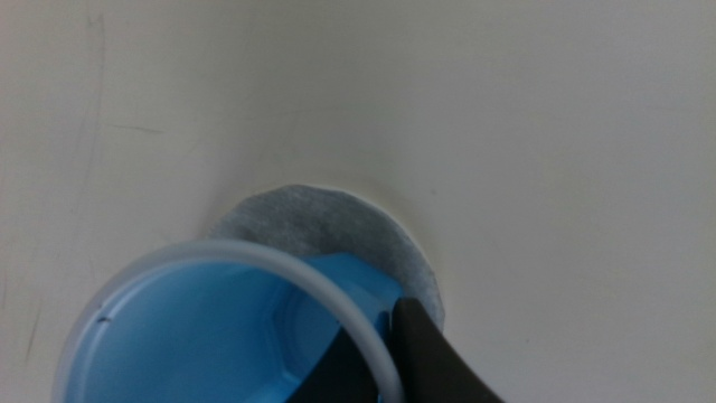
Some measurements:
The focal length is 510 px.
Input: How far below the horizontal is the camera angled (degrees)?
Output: 75 deg
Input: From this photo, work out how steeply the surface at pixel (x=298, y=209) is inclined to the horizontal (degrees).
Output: 11 deg
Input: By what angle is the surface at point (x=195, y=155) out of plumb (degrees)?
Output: 90 deg
